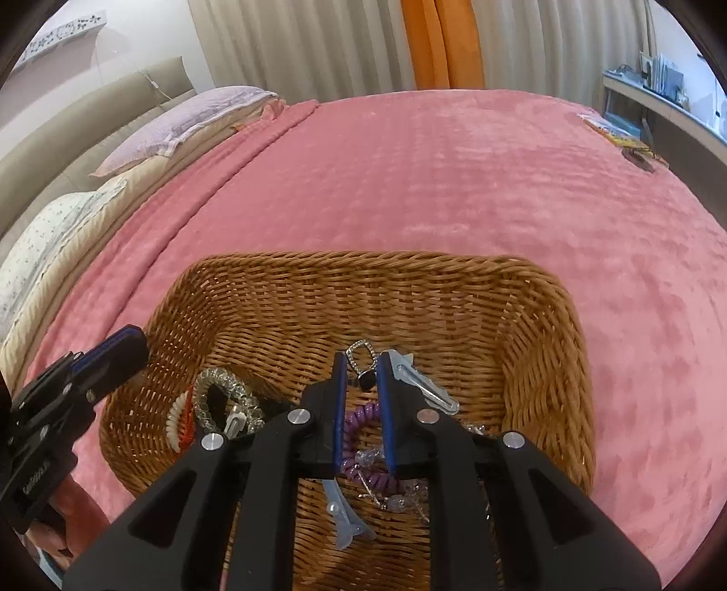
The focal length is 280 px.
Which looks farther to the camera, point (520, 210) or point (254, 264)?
point (520, 210)

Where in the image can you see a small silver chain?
(361, 359)

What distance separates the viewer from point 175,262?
34.9 centimetres

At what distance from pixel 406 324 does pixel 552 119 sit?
2.490 feet

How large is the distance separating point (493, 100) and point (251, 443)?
995mm

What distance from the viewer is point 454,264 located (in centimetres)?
15.3

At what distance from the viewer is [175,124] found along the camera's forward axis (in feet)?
1.937

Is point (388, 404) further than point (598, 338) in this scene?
No

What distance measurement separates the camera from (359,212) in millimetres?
318

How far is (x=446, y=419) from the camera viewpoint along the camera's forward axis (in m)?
0.078

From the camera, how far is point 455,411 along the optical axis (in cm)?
13.9

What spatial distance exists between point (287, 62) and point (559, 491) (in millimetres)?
2054

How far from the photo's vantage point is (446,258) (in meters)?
0.157

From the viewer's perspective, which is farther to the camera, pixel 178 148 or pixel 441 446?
pixel 178 148

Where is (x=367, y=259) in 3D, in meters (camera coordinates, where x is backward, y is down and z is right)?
(-0.169, -0.021, 0.003)

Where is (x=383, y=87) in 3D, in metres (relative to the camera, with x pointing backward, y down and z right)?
(-1.353, -1.256, 0.128)

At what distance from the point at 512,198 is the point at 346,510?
33.6 cm

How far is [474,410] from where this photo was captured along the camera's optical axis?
14.4 centimetres

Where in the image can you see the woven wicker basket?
(536,318)
